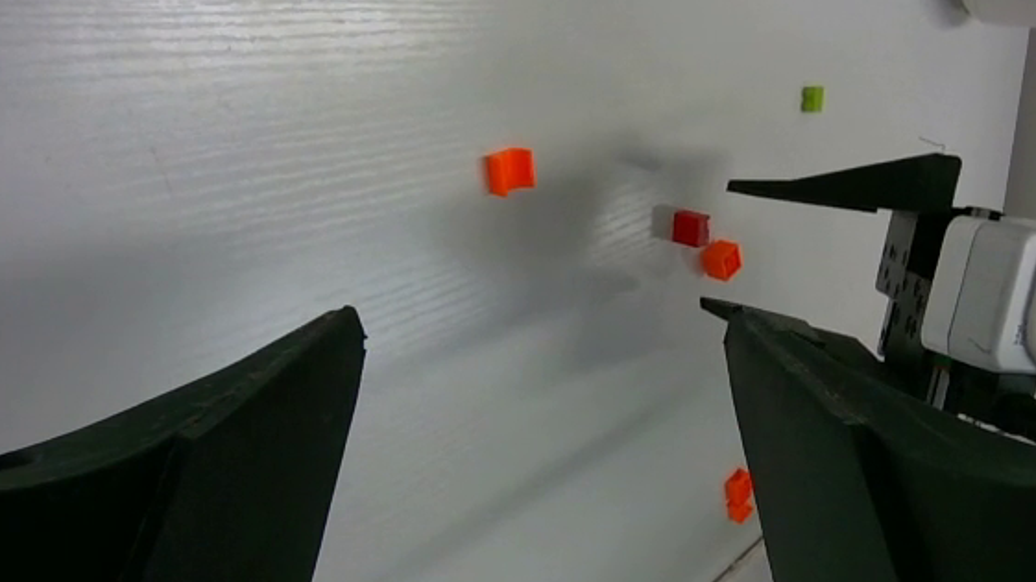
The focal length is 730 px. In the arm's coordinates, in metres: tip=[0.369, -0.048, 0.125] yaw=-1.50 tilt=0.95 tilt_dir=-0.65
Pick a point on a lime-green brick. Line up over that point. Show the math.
Lime-green brick: at (815, 93)
Where the gripper would land: (301, 239)
Gap right in the image ~ 0.321 m
Gap up in the image ~ 0.042 m
Image right, in the arm's axes = (cos(yaw), sin(yaw)) = (cos(-1.50), sin(-1.50)) = (0.071, -0.997)
Image up, in the arm's axes = (-sin(yaw), cos(yaw)) = (0.997, 0.071)
Move = gap right * image right + gap up * image up = 0.321 * (0.071, -0.997) + 0.042 * (0.997, 0.071) = (0.065, -0.317) m
Target = tip + move = (0.369, -0.048) + (0.065, -0.317) = (0.434, -0.365) m
Distance to move = sqrt(0.065**2 + (-0.317)**2) = 0.324 m
Lined up before the move (within 0.02 m)? 0.324 >= 0.02, so no
